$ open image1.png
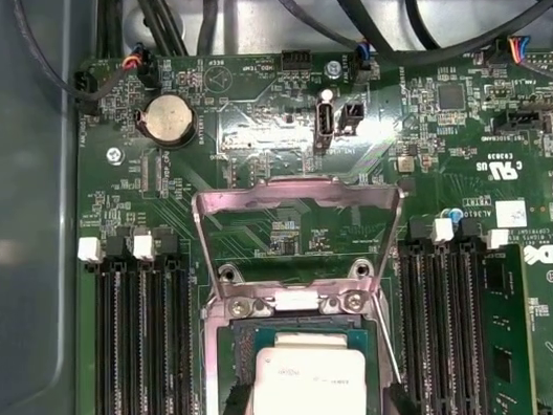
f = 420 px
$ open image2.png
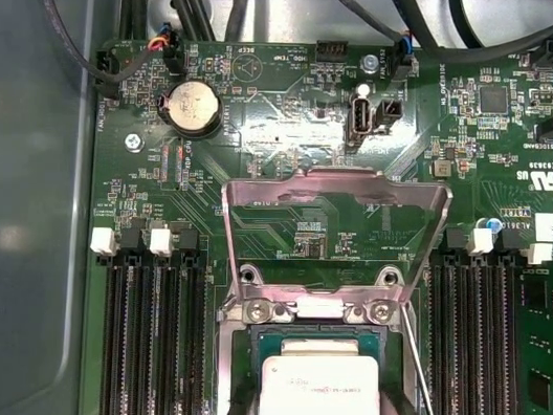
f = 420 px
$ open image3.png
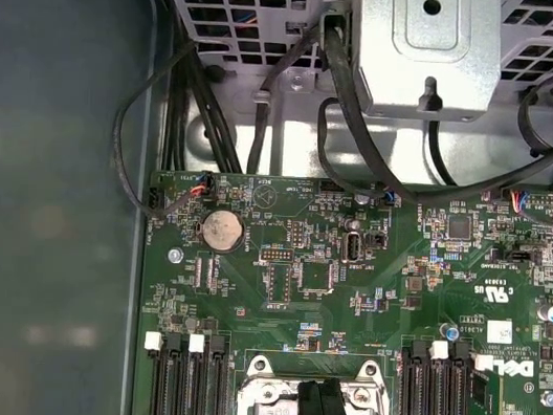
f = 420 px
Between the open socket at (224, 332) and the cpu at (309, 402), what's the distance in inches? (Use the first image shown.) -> 1.7 inches
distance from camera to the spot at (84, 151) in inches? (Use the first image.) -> 7.1 inches
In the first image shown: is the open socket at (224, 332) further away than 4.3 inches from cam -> yes
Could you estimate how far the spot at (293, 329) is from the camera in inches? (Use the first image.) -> 6.5 inches
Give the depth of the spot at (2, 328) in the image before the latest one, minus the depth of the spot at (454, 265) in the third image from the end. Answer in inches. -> -1.9 inches
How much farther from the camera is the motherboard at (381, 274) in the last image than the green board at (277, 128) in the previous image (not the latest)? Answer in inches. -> 1.6 inches
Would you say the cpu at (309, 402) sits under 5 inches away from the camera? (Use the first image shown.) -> no
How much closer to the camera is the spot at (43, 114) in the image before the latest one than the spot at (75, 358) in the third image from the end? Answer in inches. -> 1.0 inches
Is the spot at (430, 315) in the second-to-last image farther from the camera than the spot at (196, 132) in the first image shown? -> no
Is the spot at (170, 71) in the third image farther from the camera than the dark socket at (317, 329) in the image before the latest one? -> yes
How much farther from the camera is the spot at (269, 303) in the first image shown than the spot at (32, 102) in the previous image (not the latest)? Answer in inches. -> 1.2 inches
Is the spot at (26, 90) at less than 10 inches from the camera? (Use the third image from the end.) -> yes
